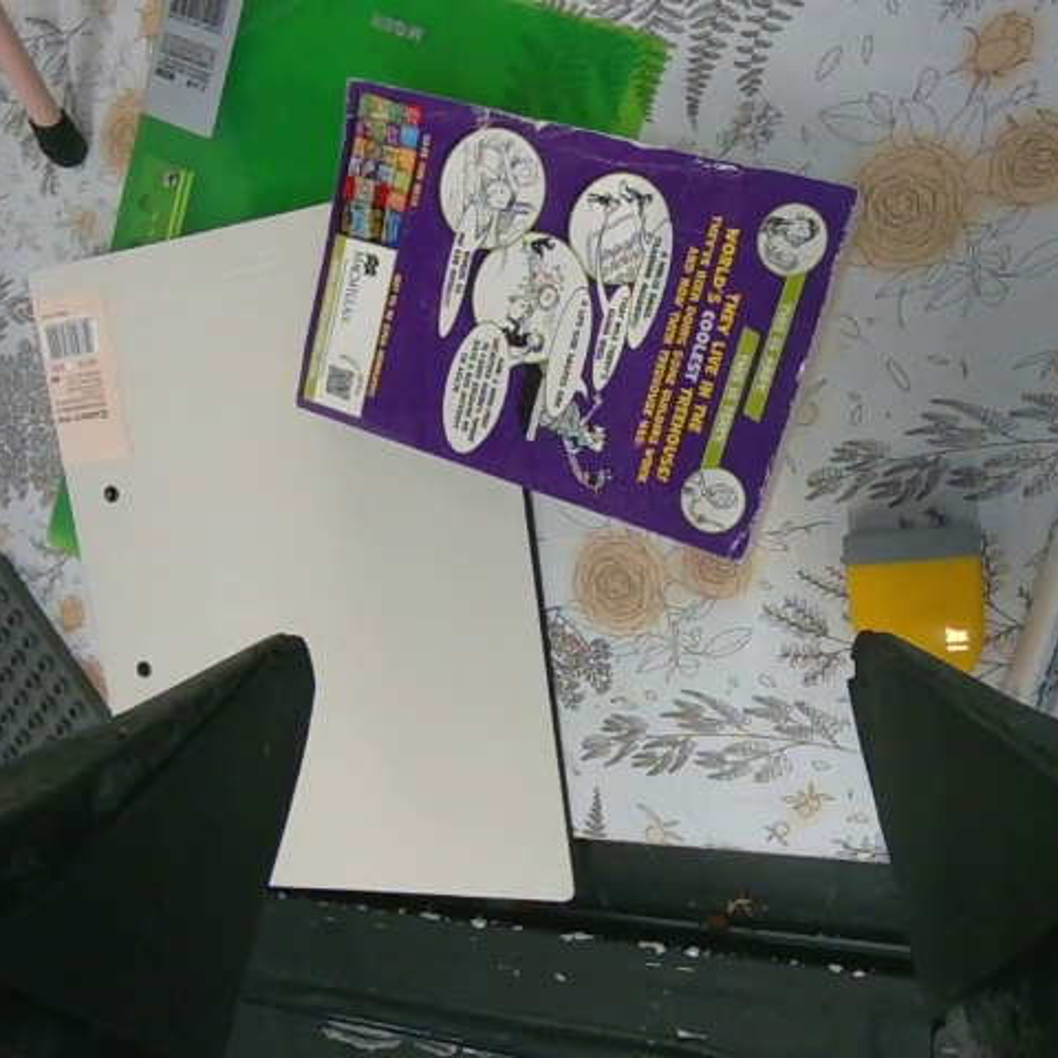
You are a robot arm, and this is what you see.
The span of the worn book @ (x=578, y=276) from edge to edge is thirteen centimetres.
A straight line from the dark grey studded baseplate @ (x=1, y=695) to the white folder @ (x=281, y=527) would be twenty-three centimetres long.
Of the worn book @ (x=578, y=276) and the white folder @ (x=281, y=527), the one with the larger depth is the white folder.
